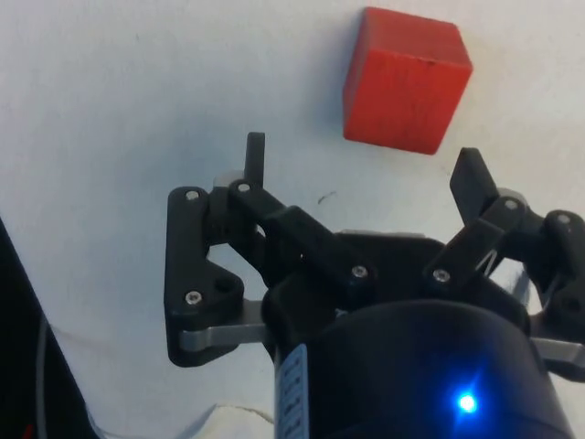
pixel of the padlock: no padlock in view
pixel of the cube: (404, 80)
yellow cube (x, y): not visible
range to the surface at (134, 412): 57.4 cm
